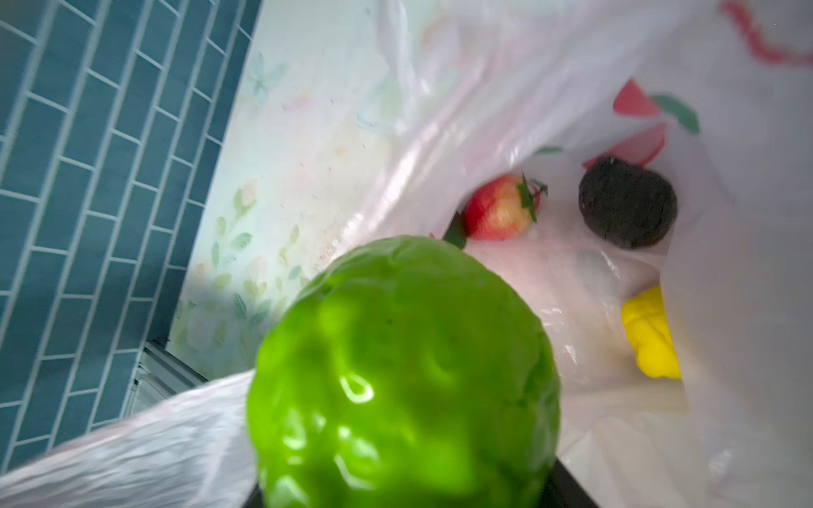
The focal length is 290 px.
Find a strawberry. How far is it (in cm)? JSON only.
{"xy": [501, 208], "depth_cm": 26.5}
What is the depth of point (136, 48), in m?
0.46
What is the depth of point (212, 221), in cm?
52.5
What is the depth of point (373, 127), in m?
0.40
